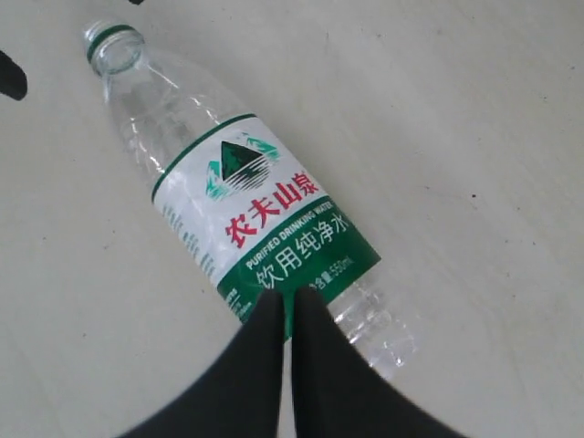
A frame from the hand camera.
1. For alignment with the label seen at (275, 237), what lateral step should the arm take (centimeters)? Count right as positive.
-0.5
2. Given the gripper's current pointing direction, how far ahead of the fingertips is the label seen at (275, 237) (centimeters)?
6.6
